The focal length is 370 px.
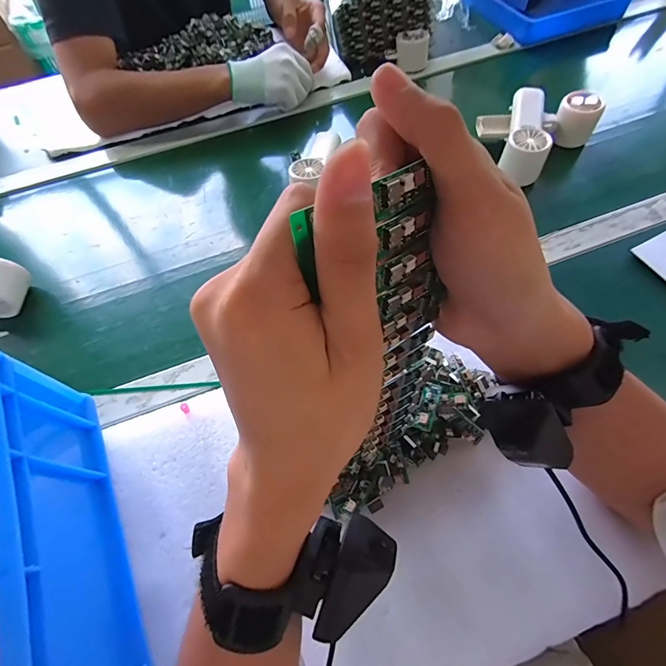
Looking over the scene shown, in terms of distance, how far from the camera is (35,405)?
0.951 ft

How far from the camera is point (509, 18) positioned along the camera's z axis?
28.17 inches

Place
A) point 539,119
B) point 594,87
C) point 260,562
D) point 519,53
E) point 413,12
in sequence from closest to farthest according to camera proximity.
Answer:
1. point 260,562
2. point 539,119
3. point 413,12
4. point 519,53
5. point 594,87

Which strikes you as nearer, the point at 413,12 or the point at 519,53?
the point at 413,12

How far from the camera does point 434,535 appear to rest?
30.7 centimetres

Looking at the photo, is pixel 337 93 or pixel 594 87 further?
pixel 594 87

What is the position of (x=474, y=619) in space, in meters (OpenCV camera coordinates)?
(0.108, 0.219, 0.286)

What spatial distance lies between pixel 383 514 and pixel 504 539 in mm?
98

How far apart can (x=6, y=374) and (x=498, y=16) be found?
97.9 cm

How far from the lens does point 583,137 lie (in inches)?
22.33

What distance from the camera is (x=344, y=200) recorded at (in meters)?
0.107

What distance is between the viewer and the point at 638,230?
48.0cm

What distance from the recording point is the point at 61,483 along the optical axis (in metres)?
0.291

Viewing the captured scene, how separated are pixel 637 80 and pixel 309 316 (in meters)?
1.493

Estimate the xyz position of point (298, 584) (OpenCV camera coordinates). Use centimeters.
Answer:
(-1.7, 12.4, 18.5)

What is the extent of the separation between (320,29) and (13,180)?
0.562m

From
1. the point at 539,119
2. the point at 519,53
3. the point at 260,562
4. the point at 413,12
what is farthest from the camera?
the point at 519,53

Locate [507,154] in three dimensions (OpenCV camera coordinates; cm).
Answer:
(24.3, -24.8, 52.2)

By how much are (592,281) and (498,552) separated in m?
0.325

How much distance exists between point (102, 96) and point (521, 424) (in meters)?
0.749

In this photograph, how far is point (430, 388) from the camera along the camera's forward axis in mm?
312

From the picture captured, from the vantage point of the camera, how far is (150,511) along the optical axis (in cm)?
32.2

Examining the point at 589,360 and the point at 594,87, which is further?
the point at 594,87
